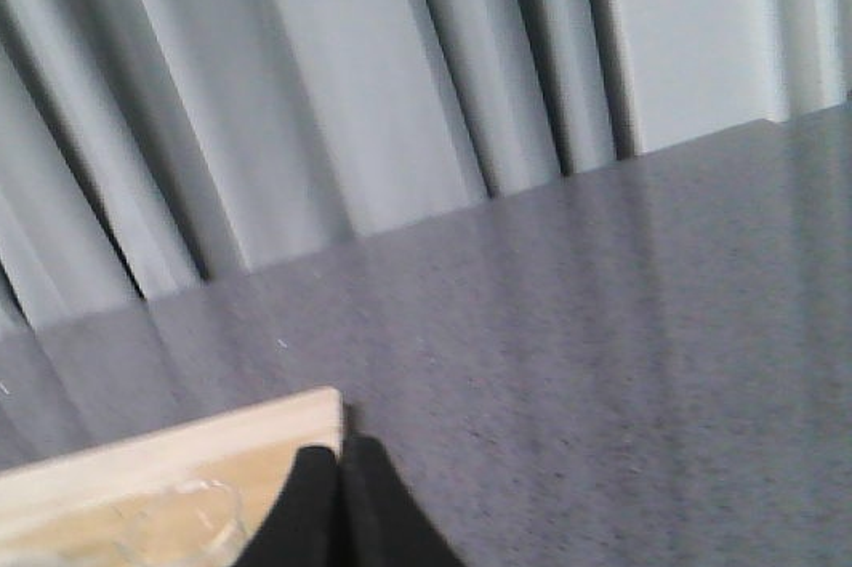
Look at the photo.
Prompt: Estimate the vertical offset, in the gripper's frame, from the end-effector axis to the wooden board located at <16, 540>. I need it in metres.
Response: 0.219 down

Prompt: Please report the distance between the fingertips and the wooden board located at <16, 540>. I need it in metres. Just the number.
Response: 0.391

